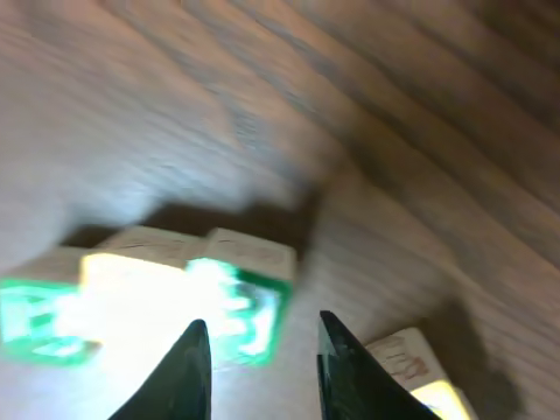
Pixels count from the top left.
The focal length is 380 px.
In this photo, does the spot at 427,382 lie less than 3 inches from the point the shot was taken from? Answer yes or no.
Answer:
No
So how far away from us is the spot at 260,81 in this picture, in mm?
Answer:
125
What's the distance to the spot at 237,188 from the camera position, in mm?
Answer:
134
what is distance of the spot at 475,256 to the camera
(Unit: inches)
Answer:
5.4
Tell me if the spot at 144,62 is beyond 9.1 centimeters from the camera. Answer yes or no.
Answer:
Yes
